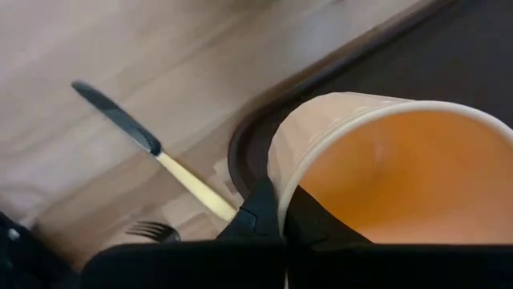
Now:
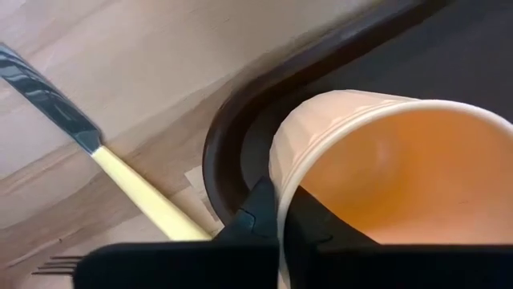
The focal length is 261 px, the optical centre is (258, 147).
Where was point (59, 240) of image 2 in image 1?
[130, 215]
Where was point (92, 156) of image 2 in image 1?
[157, 158]
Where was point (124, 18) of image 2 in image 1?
[177, 75]
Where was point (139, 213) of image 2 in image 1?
[184, 193]
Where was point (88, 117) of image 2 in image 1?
[153, 134]
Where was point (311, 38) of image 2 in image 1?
[286, 82]
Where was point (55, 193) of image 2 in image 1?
[130, 183]
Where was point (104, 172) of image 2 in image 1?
[164, 167]
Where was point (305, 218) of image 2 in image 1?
on the gripper
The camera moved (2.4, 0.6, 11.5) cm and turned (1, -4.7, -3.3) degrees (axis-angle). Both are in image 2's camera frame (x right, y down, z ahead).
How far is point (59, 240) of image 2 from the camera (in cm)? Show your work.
Match in image 1: (130, 215)
Lens distortion: small
With the camera's turn undone = (130, 215) rotated by (-1, 4.7, 3.3) degrees = (151, 211)
Shift in x = 151 - 59 = 92 px
Pixels from centre = 151 - 258 = -107 px
Depth = (focal length * move right - pixels from centre * move ahead) / shift = (261 * 2.4 - (-107) * 11.5) / 92 = (626.4 - (-1230.5)) / 92 = 1856.9 / 92 = 20.2 cm
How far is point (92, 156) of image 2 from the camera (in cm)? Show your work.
Match in image 1: (157, 158)
Lens distortion: small
With the camera's turn undone = (157, 158) rotated by (-1, 4.7, 3.3) degrees = (180, 157)
Shift in x = 180 - 92 = 88 px
Pixels from centre = 180 - 258 = -78 px
Depth = (focal length * move right - pixels from centre * move ahead) / shift = (261 * 2.4 - (-78) * 11.5) / 88 = (626.4 - (-897)) / 88 = 1523.4 / 88 = 17.3 cm
